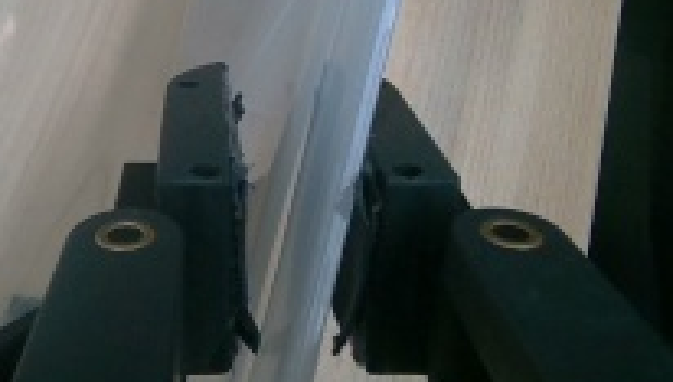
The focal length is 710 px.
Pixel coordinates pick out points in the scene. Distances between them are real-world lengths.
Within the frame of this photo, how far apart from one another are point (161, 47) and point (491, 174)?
0.092 metres

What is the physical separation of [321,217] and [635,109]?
0.167 meters

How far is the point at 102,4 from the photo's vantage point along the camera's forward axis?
17.0 cm

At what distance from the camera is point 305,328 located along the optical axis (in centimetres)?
8.2

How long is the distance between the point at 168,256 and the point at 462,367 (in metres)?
0.032

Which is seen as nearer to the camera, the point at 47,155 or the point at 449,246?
the point at 449,246

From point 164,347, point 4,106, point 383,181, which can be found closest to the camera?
point 164,347

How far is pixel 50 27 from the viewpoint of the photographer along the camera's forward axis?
0.541ft

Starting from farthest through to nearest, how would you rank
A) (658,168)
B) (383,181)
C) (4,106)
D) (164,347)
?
(658,168) > (4,106) > (383,181) > (164,347)

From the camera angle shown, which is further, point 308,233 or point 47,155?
point 47,155

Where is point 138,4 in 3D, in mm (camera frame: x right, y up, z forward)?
(-50, 47, 173)

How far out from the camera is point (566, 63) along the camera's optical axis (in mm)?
208

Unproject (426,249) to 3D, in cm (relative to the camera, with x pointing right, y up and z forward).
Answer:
(0.9, -0.6, 8.0)

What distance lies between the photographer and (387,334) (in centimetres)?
8.4

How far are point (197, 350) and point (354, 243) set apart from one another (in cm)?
2.1

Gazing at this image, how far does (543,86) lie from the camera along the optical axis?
0.204 metres

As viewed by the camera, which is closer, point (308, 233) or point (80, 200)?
point (308, 233)

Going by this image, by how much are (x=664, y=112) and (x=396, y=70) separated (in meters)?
0.083

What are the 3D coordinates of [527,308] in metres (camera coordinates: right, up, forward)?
(0.016, -0.010, 0.065)

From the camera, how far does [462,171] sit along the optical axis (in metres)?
0.192

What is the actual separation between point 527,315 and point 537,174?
0.458ft

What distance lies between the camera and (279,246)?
0.085 m

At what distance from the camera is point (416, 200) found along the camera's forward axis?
0.078m
